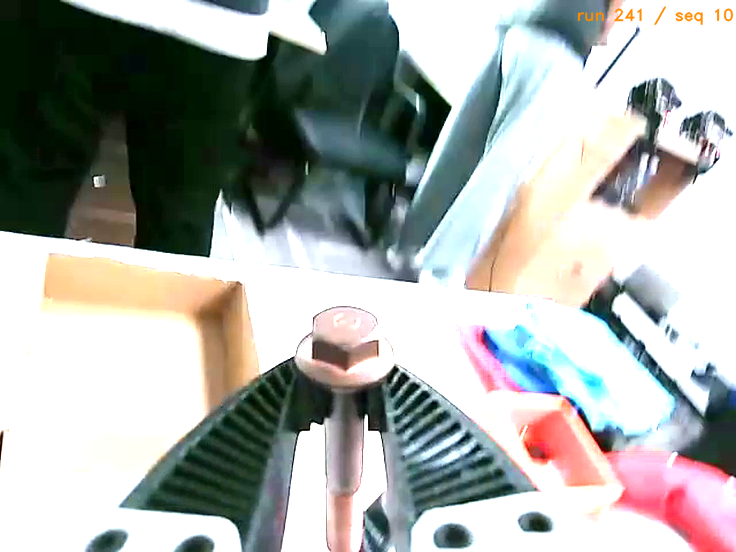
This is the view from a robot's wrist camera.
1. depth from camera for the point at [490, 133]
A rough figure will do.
1.5 m
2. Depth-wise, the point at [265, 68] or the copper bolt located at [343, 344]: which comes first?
the copper bolt located at [343, 344]
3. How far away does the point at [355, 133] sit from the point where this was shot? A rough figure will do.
1.8 m
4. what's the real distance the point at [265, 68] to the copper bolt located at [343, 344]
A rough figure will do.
1.8 m
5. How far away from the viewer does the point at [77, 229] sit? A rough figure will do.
1.1 m
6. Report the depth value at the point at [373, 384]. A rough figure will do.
0.1 m
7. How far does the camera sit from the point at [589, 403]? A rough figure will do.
0.5 m
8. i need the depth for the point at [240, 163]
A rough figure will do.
2.0 m
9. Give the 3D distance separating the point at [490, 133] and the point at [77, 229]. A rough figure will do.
1.1 m
